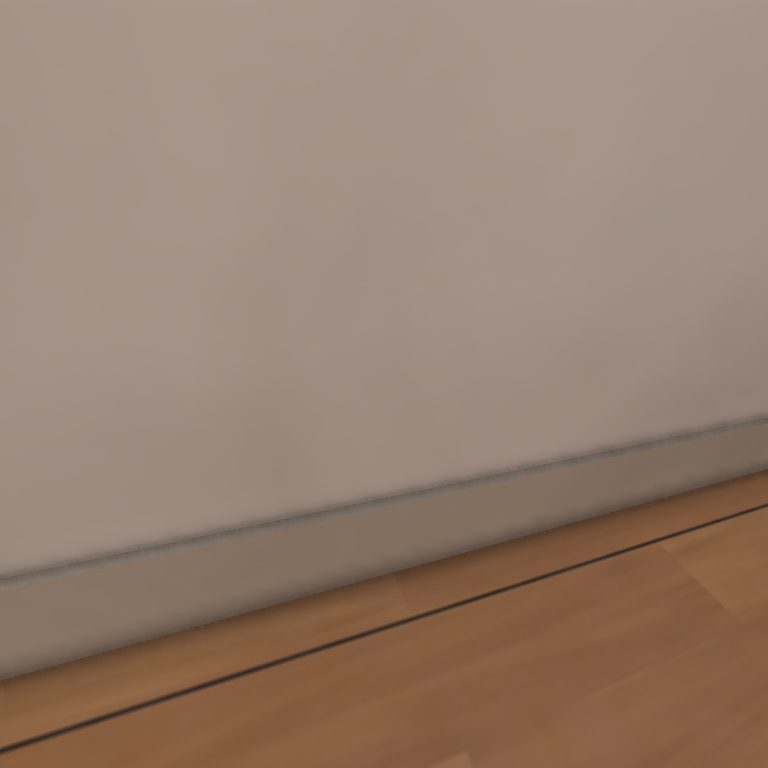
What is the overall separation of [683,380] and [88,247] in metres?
0.612

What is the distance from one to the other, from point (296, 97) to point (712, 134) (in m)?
0.336

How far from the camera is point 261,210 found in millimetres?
261

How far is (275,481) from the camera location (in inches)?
15.13

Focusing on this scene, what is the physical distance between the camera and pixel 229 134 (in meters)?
0.235

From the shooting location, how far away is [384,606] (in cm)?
47.4

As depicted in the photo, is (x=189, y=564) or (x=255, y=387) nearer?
(x=255, y=387)

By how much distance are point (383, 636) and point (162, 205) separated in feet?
1.434

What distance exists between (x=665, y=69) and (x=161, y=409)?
0.433 meters

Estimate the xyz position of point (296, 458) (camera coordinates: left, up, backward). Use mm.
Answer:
(77, -66, -378)

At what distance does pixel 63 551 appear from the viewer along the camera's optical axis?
1.134 feet

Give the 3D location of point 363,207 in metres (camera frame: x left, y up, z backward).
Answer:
(0.014, 0.116, -0.281)

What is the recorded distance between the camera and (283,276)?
288 mm

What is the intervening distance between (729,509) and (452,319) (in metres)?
0.613

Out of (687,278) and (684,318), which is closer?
(687,278)

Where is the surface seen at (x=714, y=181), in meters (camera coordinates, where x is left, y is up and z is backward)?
(-0.289, 0.177, -0.373)

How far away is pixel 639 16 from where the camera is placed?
0.277 meters

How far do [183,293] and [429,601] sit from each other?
1.352ft

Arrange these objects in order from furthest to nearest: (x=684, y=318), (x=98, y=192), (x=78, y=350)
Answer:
(x=684, y=318)
(x=78, y=350)
(x=98, y=192)

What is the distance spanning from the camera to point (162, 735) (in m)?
0.361

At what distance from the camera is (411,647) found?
440mm

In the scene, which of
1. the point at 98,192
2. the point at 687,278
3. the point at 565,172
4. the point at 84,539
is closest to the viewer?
the point at 98,192

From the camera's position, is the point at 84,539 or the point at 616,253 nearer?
the point at 84,539
